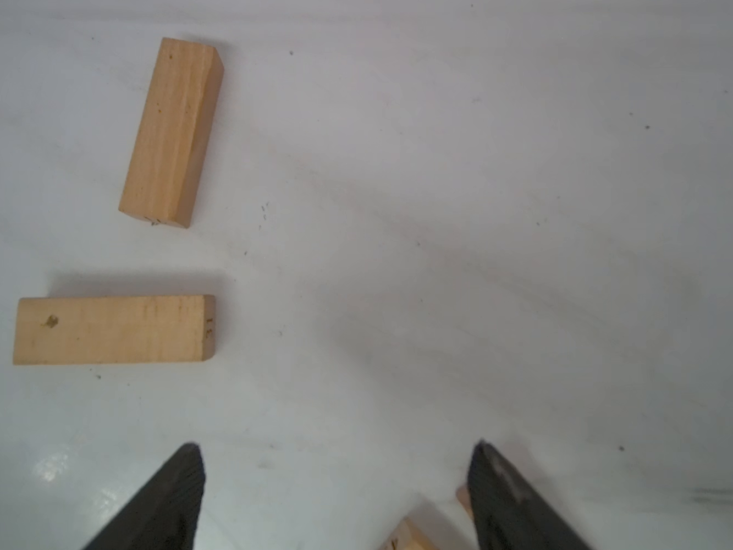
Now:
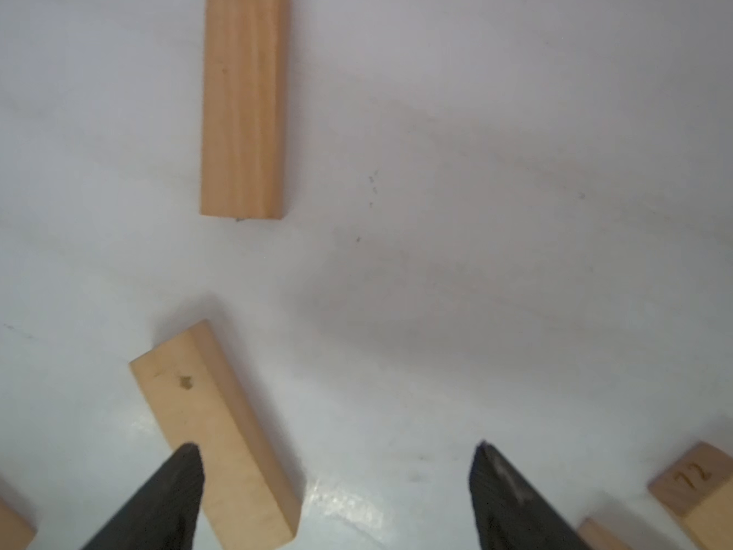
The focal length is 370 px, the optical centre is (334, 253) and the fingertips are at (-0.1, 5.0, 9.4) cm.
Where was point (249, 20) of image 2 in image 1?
[184, 80]
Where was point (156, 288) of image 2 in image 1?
[63, 262]
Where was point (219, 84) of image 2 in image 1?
[153, 119]
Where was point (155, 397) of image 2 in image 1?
[23, 326]
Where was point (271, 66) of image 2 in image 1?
[194, 113]
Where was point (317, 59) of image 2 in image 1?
[236, 116]
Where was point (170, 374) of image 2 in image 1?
[46, 313]
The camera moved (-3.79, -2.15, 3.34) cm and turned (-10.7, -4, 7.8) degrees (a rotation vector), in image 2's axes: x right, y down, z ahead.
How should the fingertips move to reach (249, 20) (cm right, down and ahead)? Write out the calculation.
In image 1: (184, 80)
Lens distortion: small
With the camera's turn undone = (184, 80) rotated by (10.7, 4, -7.8) degrees = (171, 17)
Shift in x = 171 - 249 = -78 px
Pixels from centre = 171 - 334 = -163 px
Depth = (focal length * move right - pixels from centre * move ahead) / shift = (370 * (-3.79) - (-163) * 3.34) / (-78) = (-1402.3 - (-544.42)) / (-78) = -857.88 / (-78) = 11.0 cm
Right of the camera ~ -2.5 cm
Down from the camera ~ -6.5 cm
From the fingertips = (right, down, depth) - fingertips = (-2.5, -6.5, 11.0) - (-0.1, 5.0, 9.4) = (-2.4, -11.5, 1.6) cm
Between the fingers? no
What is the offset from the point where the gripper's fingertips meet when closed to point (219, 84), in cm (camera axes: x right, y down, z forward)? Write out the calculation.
In image 1: (153, 119)
Lens distortion: small
With the camera's turn undone = (153, 119) rotated by (10.7, 4, -7.8) degrees = (149, 67)
Shift in x = 149 - 219 = -70 px
Pixels from centre = 149 - 334 = -185 px
Depth = (focal length * move right - pixels from centre * move ahead) / shift = (370 * (-3.79) - (-185) * 3.34) / (-70) = (-1402.3 - (-617.9)) / (-70) = -784.4 / (-70) = 11.2 cm
Right of the camera ~ -3.5 cm
Down from the camera ~ -4.8 cm
From the fingertips = (right, down, depth) - fingertips = (-3.5, -4.8, 11.2) - (-0.1, 5.0, 9.4) = (-3.4, -9.8, 1.8) cm
Between the fingers? no
